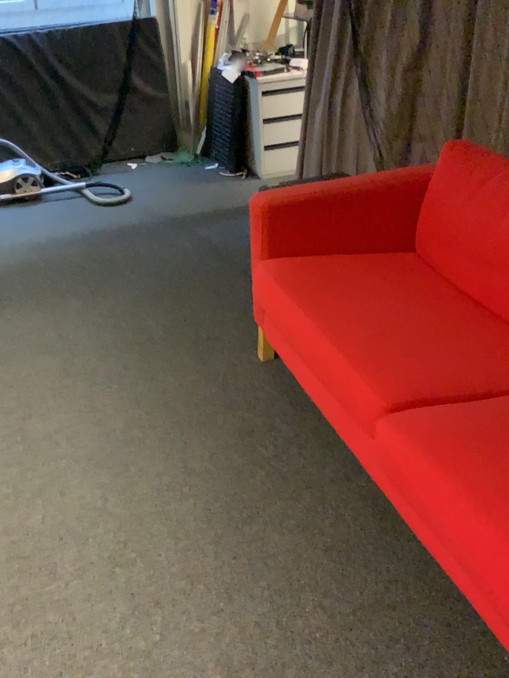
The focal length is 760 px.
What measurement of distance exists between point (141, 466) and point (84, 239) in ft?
6.61

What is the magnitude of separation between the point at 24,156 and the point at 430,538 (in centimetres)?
410

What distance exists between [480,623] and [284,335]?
1.00m

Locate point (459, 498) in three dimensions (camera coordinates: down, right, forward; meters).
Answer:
(0.32, 0.41, 1.53)

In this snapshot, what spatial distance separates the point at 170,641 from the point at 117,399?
1.06 metres

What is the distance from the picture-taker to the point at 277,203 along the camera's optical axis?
2.50 m

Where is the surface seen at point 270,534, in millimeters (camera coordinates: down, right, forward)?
(522, 42, 2032)

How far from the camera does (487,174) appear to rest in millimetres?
2408

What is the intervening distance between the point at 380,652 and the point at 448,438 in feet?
1.63

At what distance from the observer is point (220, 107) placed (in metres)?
4.97

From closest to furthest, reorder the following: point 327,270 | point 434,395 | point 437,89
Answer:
point 434,395
point 327,270
point 437,89

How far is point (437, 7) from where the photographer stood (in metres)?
3.08

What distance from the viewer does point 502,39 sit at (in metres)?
2.79

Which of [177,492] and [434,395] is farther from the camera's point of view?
[177,492]

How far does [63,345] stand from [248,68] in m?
2.50

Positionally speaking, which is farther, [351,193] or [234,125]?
[234,125]

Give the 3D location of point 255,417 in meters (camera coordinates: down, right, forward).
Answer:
(0.26, 0.00, 2.52)

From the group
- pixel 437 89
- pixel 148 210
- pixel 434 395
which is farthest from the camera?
pixel 148 210

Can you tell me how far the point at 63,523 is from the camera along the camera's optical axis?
210cm

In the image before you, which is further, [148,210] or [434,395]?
[148,210]

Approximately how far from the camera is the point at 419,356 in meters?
2.03

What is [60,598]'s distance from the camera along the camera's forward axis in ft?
6.10

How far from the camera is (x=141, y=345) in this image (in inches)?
117
